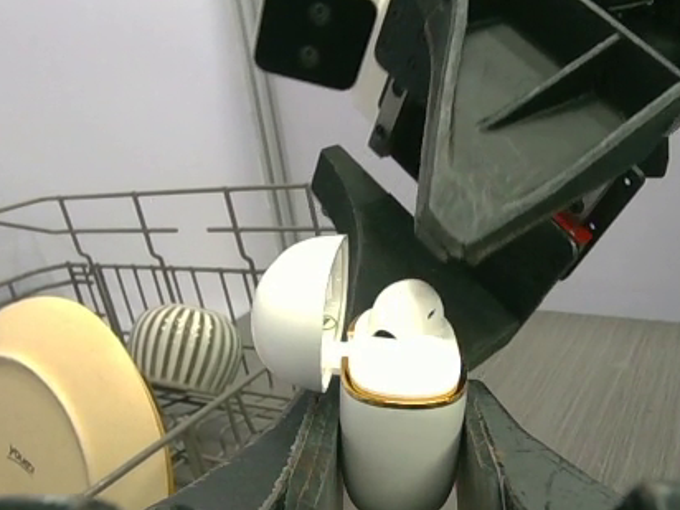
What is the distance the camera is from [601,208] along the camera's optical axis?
19.6 centimetres

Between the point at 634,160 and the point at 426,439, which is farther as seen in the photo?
the point at 634,160

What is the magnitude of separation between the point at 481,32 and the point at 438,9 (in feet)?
0.041

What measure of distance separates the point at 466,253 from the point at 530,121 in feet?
0.149

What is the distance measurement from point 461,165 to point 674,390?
1.873 ft

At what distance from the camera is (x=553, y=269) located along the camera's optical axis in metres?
0.203

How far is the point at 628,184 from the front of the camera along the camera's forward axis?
192 mm

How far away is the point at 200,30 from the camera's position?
0.941m

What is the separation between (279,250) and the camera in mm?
1077

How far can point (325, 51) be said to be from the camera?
0.257 meters

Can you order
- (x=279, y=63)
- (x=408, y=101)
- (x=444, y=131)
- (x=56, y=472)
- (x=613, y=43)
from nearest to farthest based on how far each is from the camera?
(x=444, y=131) < (x=613, y=43) < (x=408, y=101) < (x=279, y=63) < (x=56, y=472)

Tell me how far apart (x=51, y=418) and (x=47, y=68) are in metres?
0.524

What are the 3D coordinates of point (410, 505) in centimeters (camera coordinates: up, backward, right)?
(-4.5, -11.3, 1.3)

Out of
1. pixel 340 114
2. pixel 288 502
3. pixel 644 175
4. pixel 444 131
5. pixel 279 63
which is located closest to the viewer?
pixel 288 502

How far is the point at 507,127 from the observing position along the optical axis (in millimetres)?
141

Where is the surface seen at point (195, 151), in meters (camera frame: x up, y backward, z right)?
(0.142, -0.943, -0.197)

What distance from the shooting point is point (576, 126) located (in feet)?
0.492

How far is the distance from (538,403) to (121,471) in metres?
0.418

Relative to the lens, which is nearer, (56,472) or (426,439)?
(426,439)

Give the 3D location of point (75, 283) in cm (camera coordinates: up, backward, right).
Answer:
(-3.4, -78.1, -30.1)

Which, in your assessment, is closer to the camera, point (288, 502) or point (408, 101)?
point (288, 502)

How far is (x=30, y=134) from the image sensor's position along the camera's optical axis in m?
0.761

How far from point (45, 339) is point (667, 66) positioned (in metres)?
0.348
